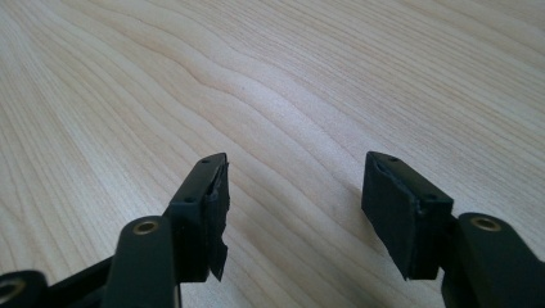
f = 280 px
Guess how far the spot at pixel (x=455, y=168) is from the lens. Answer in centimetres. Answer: Roughly 11.5 cm.
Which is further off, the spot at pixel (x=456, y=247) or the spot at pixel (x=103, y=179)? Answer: The spot at pixel (x=103, y=179).
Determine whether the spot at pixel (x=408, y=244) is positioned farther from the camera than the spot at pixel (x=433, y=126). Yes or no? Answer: No.
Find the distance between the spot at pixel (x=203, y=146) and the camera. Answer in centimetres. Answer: Roughly 13.4 cm.
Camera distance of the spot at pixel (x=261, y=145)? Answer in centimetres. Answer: Roughly 13.0 cm.
